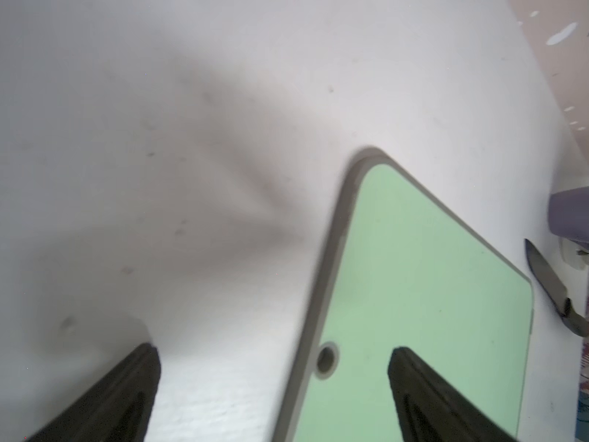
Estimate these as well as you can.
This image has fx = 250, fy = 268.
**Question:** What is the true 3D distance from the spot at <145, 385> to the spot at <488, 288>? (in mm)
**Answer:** About 289 mm.

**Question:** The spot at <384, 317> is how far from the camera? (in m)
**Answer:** That's 0.163 m.

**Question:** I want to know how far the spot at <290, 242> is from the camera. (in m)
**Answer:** It's 0.126 m away.

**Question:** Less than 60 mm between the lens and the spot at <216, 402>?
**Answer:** No

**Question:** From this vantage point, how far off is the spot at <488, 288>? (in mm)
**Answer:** Somewhere near 250 mm.

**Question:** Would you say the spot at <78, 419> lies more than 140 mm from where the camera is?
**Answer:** No

